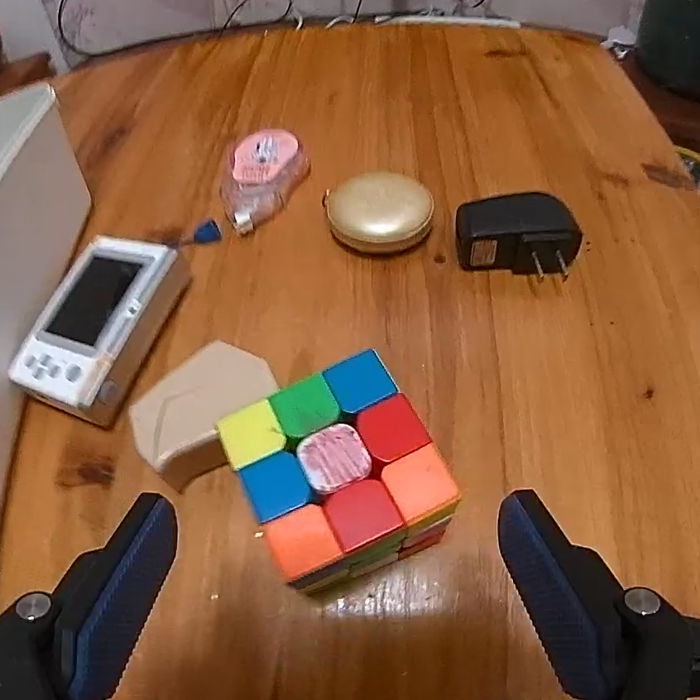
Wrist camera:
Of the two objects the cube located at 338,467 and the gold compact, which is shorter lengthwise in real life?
The cube.
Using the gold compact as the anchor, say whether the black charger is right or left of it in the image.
Right.
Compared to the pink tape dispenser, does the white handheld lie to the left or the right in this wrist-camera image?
Left.
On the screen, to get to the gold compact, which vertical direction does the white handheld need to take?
Up.
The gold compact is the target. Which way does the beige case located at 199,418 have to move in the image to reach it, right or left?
Right.
